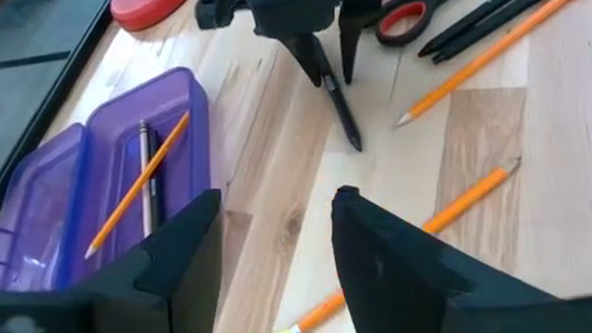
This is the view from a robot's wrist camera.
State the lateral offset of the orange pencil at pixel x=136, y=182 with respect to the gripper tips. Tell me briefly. Looks like 10.6 cm left.
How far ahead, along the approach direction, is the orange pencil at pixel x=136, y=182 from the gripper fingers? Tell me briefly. Around 28.0 cm forward.
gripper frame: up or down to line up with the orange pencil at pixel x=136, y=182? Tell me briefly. Go down.
